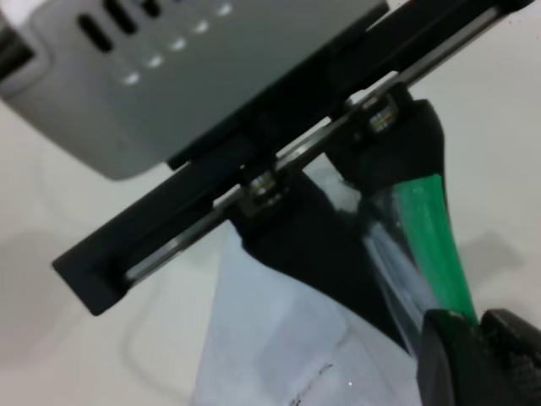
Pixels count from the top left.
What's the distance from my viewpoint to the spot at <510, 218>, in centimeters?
29.2 cm

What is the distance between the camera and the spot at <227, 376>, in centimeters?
28.8 cm

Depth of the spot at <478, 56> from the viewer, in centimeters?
35.7 cm

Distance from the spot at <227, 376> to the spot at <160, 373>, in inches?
1.8 in

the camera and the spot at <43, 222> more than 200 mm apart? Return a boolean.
True

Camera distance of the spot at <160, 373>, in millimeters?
308 mm

